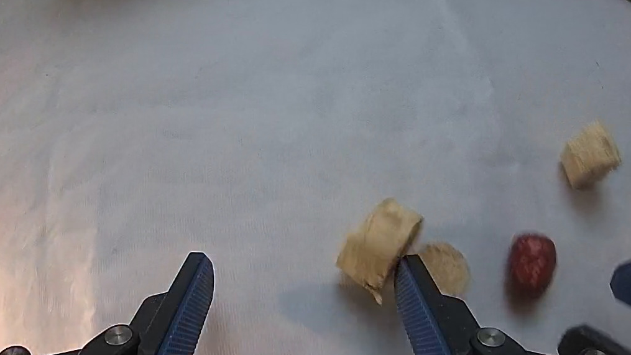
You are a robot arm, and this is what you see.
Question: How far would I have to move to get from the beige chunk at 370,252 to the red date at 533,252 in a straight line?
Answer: 0.070 metres.

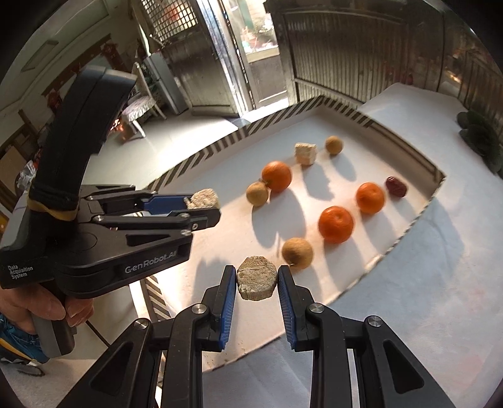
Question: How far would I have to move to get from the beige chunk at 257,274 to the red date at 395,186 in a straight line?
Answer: 0.175 metres.

